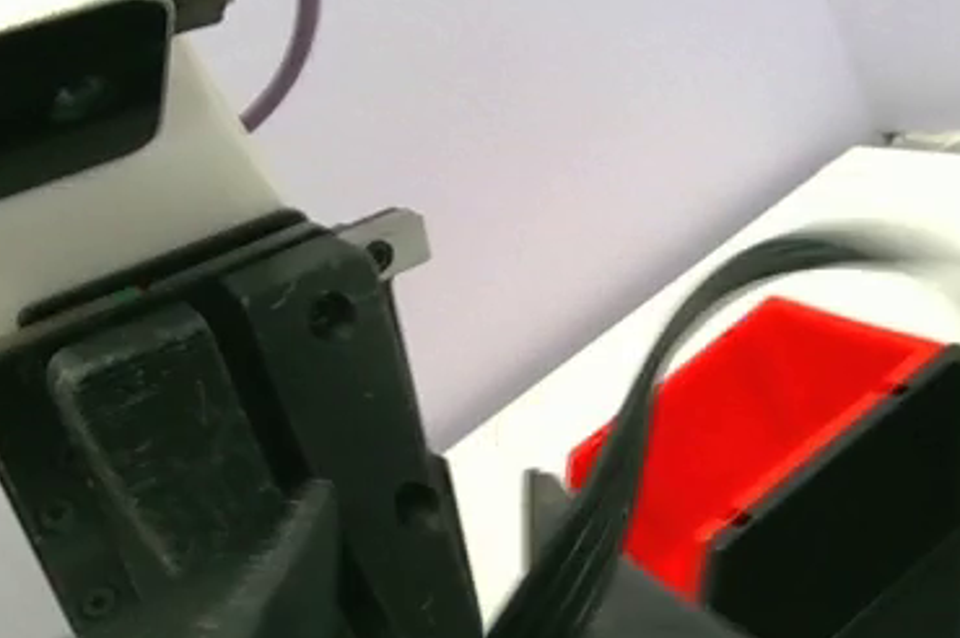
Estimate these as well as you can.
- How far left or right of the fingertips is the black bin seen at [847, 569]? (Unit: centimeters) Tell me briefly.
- Approximately 17 cm right.
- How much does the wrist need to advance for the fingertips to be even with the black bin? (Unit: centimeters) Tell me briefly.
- Close to 13 cm.
